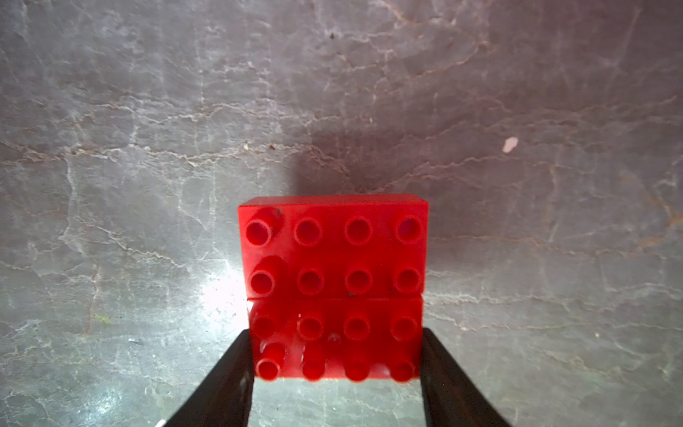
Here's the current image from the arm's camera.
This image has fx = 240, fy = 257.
The three-part move needed to put the fingertips on the red lego brick at column 326, row 246 is 0.2 in to the left, 1.6 in up and 0.1 in forward.
